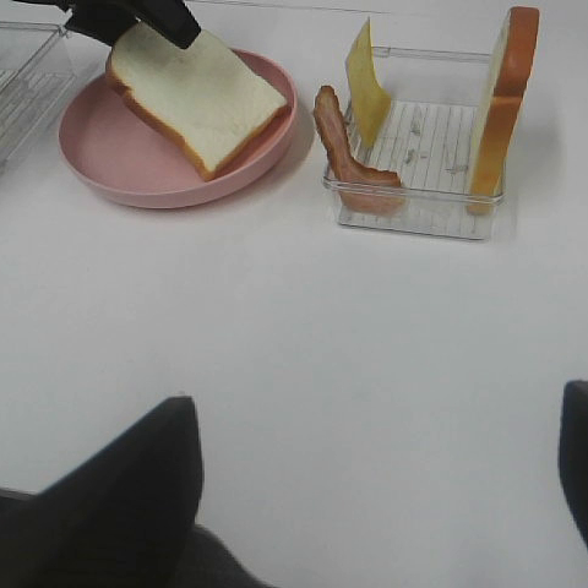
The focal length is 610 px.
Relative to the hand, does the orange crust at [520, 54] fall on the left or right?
Should be right.
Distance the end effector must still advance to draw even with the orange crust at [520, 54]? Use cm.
Still 32.2 centimetres.
